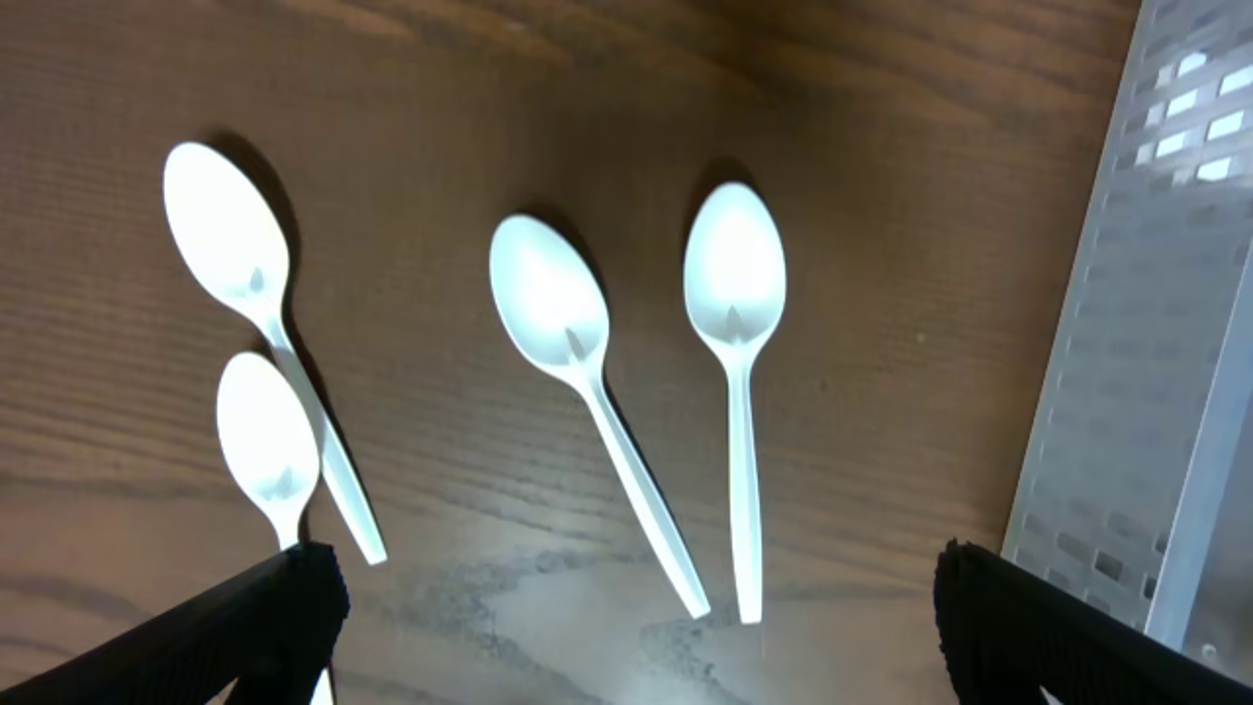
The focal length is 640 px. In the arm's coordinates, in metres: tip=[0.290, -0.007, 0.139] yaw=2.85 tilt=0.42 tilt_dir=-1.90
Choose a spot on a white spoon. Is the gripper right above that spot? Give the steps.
White spoon: at (263, 422)
Going straight down, the gripper lands at: (622, 427)
Error right in the picture ≈ -0.134 m
Error up in the picture ≈ 0.002 m
Picture right, in the arm's axes = (cos(yaw), sin(yaw)) = (cos(2.85), sin(2.85)) = (-0.958, 0.287)
Picture up, in the arm's axes = (-sin(yaw), cos(yaw)) = (-0.287, -0.958)
Move = error right * picture right + error up * picture up = -0.134 * (-0.958, 0.287) + 0.002 * (-0.287, -0.958) = (0.128, -0.040) m
Goal = tip + move = (0.290, -0.007) + (0.128, -0.040) = (0.418, -0.047) m
Length of the move = sqrt(0.128^2 + (-0.040)^2) = 0.134 m
Lined up (within 0.02 m)? 0.134 >= 0.02, so no
